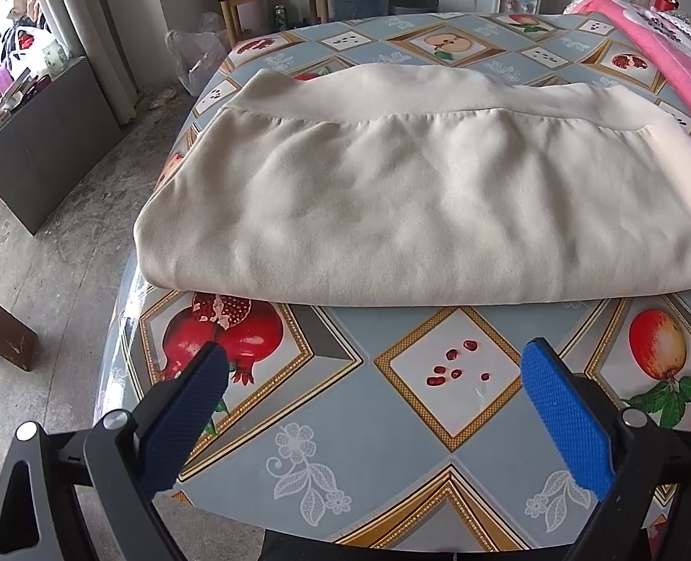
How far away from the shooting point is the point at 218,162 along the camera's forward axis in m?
0.270

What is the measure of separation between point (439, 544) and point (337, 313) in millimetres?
149

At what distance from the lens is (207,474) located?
0.588 feet

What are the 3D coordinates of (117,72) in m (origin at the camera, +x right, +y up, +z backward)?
(-1.027, 0.864, -1.177)

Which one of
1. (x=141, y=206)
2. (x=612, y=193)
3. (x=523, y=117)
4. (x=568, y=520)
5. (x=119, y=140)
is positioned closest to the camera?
(x=568, y=520)

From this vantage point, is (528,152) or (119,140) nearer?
(528,152)

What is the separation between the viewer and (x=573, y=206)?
218 millimetres

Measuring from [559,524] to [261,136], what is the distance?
0.349 m

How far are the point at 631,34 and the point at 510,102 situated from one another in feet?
1.708

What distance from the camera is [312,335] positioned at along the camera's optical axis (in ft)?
0.716

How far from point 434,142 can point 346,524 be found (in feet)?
0.878

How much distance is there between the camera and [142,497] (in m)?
0.049

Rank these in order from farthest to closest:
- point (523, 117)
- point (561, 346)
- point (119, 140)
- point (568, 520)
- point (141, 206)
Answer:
point (119, 140) → point (141, 206) → point (523, 117) → point (561, 346) → point (568, 520)

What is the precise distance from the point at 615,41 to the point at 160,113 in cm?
157.0

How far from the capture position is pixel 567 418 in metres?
0.075

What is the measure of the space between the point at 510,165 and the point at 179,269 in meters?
0.235

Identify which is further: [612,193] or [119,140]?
[119,140]

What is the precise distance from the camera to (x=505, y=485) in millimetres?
158

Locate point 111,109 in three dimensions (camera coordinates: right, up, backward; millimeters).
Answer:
(-989, 668, -1164)

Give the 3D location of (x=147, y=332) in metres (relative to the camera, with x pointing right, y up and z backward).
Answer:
(-0.140, -0.039, -0.230)

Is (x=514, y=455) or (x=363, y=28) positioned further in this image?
(x=363, y=28)

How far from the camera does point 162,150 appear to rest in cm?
113.5

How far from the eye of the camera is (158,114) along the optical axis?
1278 millimetres
